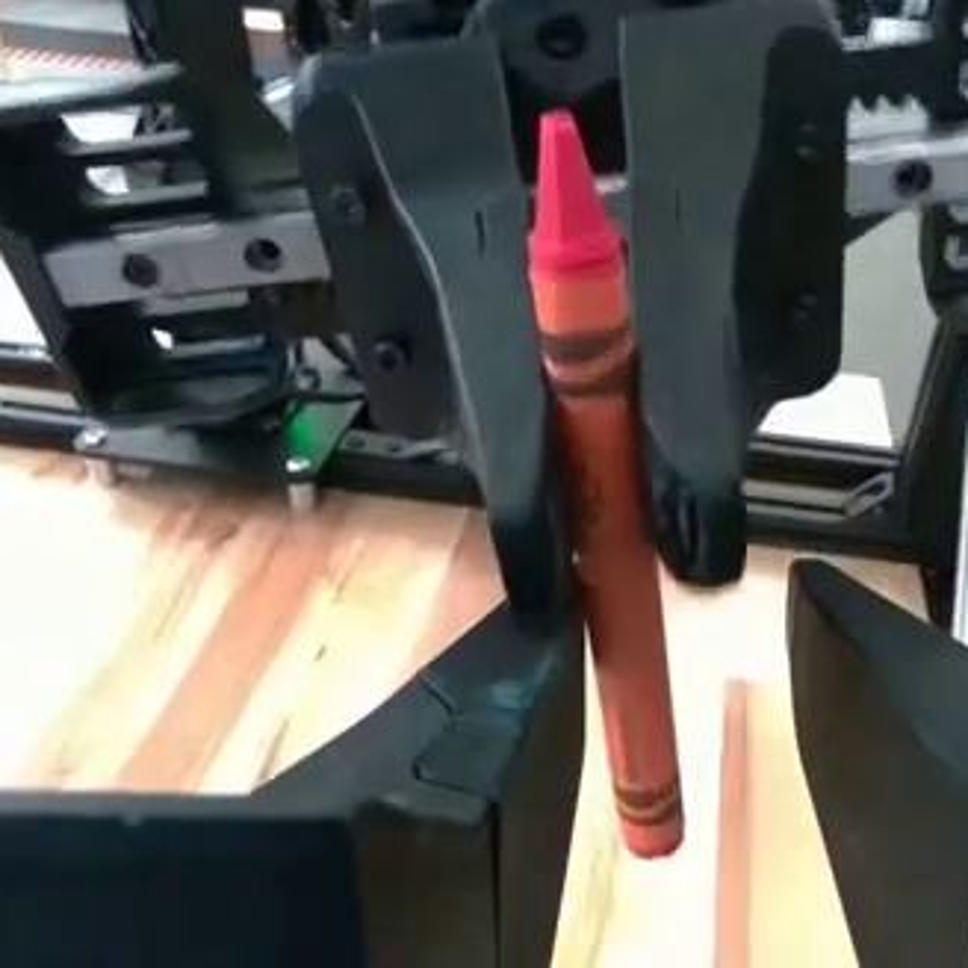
In this image, the slim red-orange wax crayon at pixel x=603, y=497 sits on the gripper's left.
Per the wrist feed, pointing the jaws at the slim red-orange wax crayon at pixel x=603, y=497 needs a move up.
